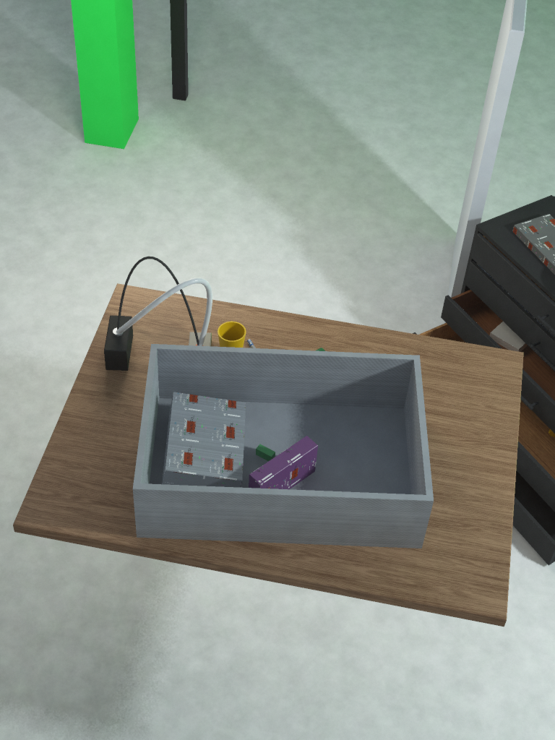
the box at (287, 467) distance to camera ... 238 centimeters
nearest pick (point (29, 544), point (254, 178)) ... Point (29, 544)
estimated depth of the cup at (231, 334) ... 270 centimeters
range to the block at (265, 452) ... 249 centimeters
point (273, 520) or point (82, 635) in front ... Point (273, 520)
